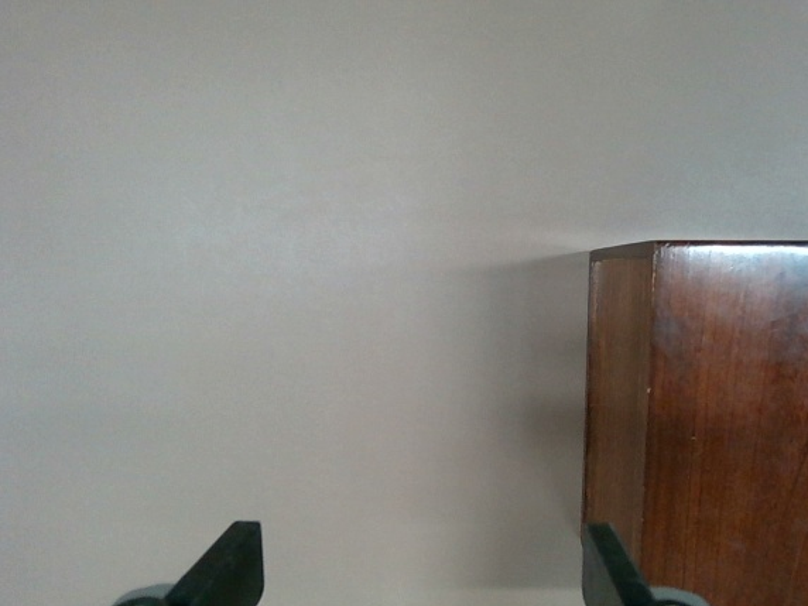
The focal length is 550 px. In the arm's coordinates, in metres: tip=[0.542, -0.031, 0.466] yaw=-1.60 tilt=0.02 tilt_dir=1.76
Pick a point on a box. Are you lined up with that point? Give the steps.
Box: pixel (763, 451)
Going straight down, the gripper lands at: (455, 361)
Error right in the image ≈ 0.245 m
Error up in the image ≈ -0.050 m
Image right, in the arm's axes = (cos(yaw), sin(yaw)) = (cos(-1.60), sin(-1.60)) = (-0.029, -1.000)
Image up, in the arm's axes = (-sin(yaw), cos(yaw)) = (1.000, -0.029)
Move = error right × image right + error up × image up = 0.245 × (-0.029, -1.000) + (-0.050) × (1.000, -0.029) = (-0.057, -0.244) m
Target = tip + move = (0.542, -0.031) + (-0.057, -0.244) = (0.485, -0.275) m
Distance to move = √((-0.057)² + (-0.244)²) = 0.251 m
Lined up (within 0.02 m)? 0.251 ≥ 0.02, so no
